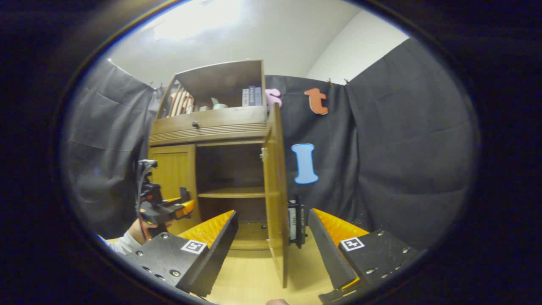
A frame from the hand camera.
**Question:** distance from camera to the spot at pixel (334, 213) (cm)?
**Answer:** Approximately 85.2 centimetres.

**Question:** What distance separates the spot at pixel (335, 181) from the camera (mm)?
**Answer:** Depth: 880 millimetres.

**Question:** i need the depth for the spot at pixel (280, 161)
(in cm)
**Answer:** The spot at pixel (280, 161) sits about 20.1 centimetres away.

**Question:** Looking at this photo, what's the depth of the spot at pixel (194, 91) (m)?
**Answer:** I'd estimate 0.819 metres.

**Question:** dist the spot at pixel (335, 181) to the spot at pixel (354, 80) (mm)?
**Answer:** Looks like 1095 millimetres.

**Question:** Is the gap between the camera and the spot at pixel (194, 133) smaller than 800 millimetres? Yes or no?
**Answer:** Yes.

